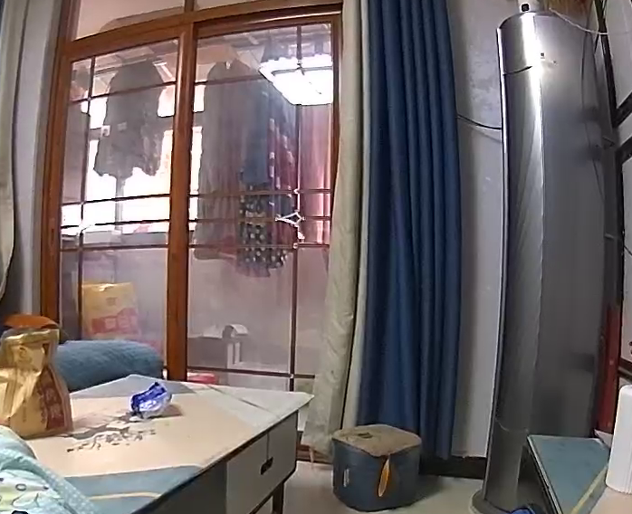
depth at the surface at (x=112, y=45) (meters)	2.88
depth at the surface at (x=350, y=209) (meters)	2.20
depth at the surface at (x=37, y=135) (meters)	2.80
